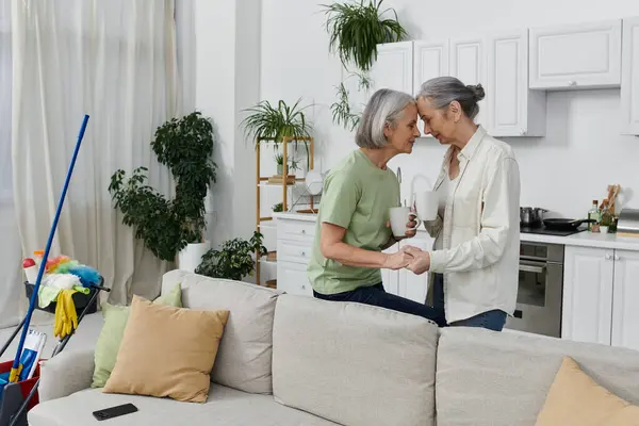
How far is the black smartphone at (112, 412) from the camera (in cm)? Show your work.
Edges: (94, 417), (136, 406)
Real size across the view ~ 15.7 cm
Size in pixels = sqrt((136 - 94)**2 + (417 - 406)**2) = 43 px
Focal length ~ 720 px
Distance = focal length * real size / size in pixels = 720 * 15.7 / 43 = 262.9 cm
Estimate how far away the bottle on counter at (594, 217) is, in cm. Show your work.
Edges: (593, 200), (593, 231)
Real size across the view ~ 20.7 cm
Size in pixels = 231 - 200 = 31 px
Distance = focal length * real size / size in pixels = 720 * 20.7 / 31 = 480.8 cm
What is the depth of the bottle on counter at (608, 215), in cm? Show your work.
Edges: (612, 204), (610, 233)
Real size across the view ~ 18.5 cm
Size in pixels = sqrt((612 - 610)**2 + (233 - 204)**2) = 29 px
Distance = focal length * real size / size in pixels = 720 * 18.5 / 29 = 459.3 cm
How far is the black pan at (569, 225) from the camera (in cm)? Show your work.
Edges: (543, 221), (596, 222)
Real size across the view ~ 33.6 cm
Size in pixels = sqrt((596 - 543)**2 + (222 - 221)**2) = 53 px
Distance = focal length * real size / size in pixels = 720 * 33.6 / 53 = 456.5 cm
